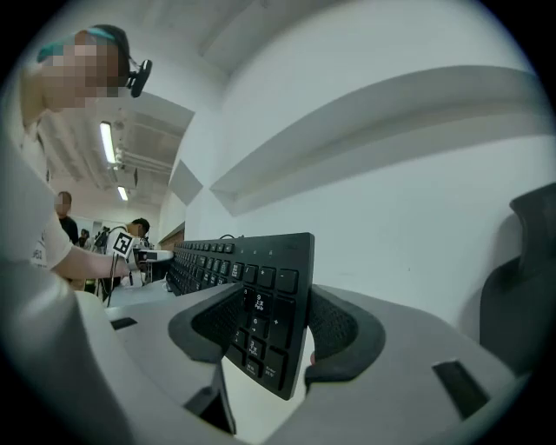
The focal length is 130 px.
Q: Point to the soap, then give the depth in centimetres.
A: I can't tell, because I don't see any soap.
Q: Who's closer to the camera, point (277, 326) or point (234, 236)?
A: Point (277, 326).
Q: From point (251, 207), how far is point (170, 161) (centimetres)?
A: 314.3 centimeters.
